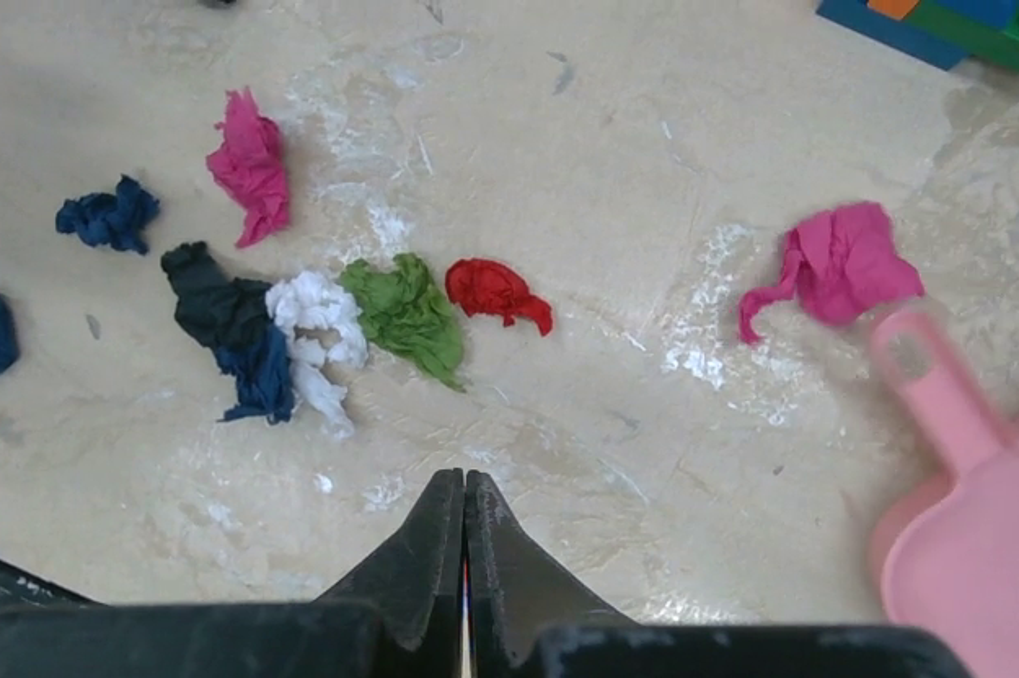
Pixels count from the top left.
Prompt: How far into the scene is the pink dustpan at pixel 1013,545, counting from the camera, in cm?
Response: approx. 31.5 centimetres

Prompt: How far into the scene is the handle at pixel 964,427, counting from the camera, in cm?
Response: approx. 30.9 centimetres

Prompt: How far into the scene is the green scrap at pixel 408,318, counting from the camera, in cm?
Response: approx. 33.4 centimetres

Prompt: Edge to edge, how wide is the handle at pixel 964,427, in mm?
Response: approx. 31 millimetres

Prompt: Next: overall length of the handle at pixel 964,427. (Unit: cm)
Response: approx. 7.5 centimetres

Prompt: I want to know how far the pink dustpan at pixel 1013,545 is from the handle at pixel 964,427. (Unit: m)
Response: approx. 0.060 metres

